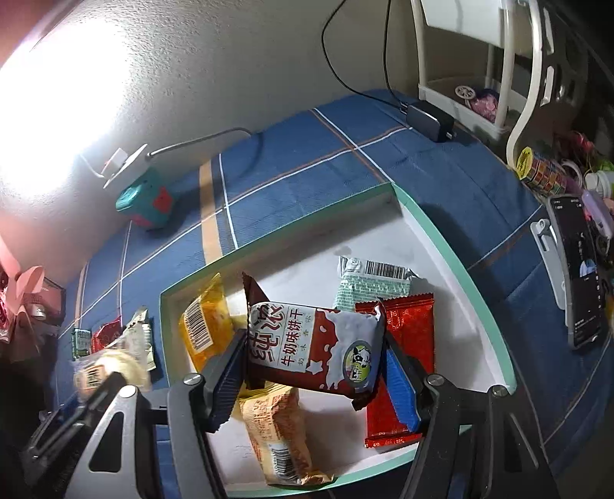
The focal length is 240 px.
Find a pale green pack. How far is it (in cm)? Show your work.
Pixel: (374, 282)
Opposite edges: (339, 282), (410, 291)
Size in the image = √((410 − 339)² + (291 − 282)²) = 72 px
Real size ≈ 5.8 cm
Depth = focal length × real size ÷ size in the image = 240 × 5.8 ÷ 72 = 19.3 cm
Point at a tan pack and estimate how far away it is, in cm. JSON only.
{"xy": [276, 434], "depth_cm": 13.8}
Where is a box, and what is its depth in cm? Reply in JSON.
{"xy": [450, 256], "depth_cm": 18.0}
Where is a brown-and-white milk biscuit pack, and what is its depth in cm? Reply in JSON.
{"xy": [315, 347], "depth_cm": 10.1}
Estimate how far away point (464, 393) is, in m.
0.065
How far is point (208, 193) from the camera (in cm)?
33.8
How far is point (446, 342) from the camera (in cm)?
17.4
